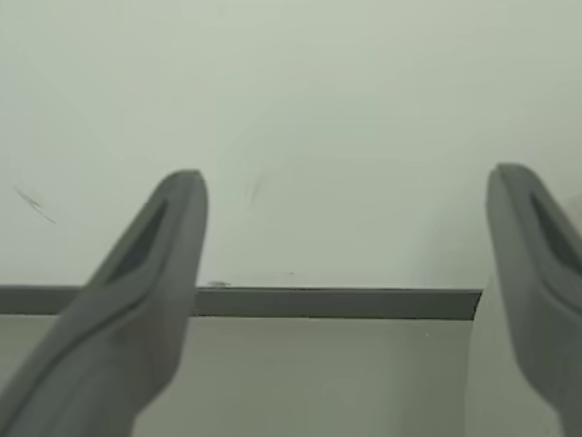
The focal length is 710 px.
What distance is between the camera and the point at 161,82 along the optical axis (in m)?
0.64

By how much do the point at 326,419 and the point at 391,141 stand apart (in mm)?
276

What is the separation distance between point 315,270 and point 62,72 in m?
0.32

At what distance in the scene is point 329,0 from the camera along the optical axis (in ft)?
1.83

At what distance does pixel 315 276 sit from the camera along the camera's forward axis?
2.505 ft

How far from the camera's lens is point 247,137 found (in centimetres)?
65.9

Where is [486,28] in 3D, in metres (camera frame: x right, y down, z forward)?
(0.155, -0.150, 0.552)

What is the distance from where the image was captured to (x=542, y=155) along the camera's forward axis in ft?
2.03

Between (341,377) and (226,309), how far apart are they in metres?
0.16

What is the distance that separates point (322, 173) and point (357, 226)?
7.1 centimetres

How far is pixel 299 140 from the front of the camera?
0.65m

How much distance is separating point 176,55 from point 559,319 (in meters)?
0.57

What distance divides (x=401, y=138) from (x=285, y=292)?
0.24 meters

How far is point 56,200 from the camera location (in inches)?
29.52

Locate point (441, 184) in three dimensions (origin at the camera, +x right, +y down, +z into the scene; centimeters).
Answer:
(14.0, -3.1, 66.0)

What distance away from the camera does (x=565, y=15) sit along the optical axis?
0.54 m

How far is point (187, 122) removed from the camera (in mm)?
658

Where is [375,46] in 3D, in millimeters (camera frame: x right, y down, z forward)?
(70, -141, 577)
